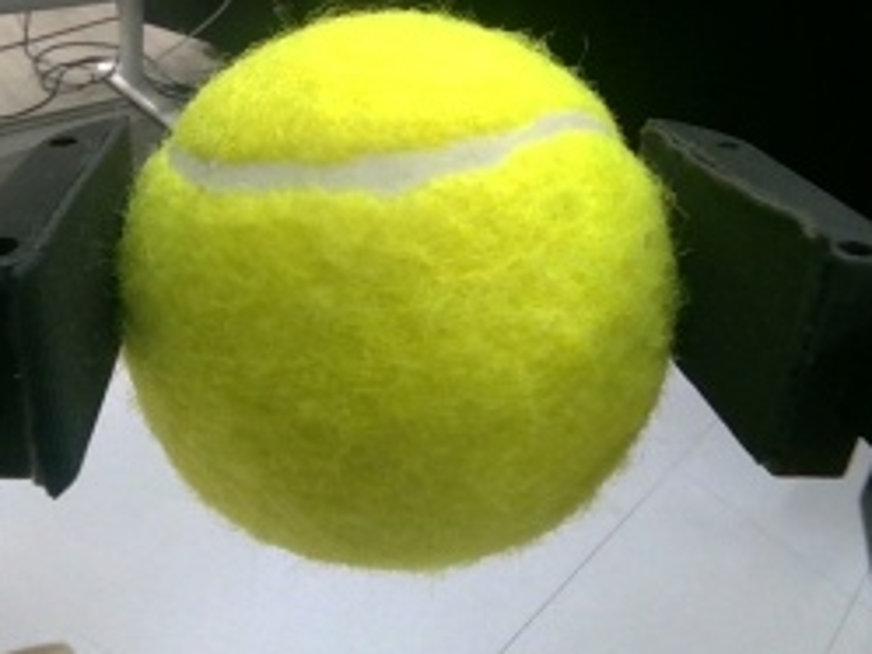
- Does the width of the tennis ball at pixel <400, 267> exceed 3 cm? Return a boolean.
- true
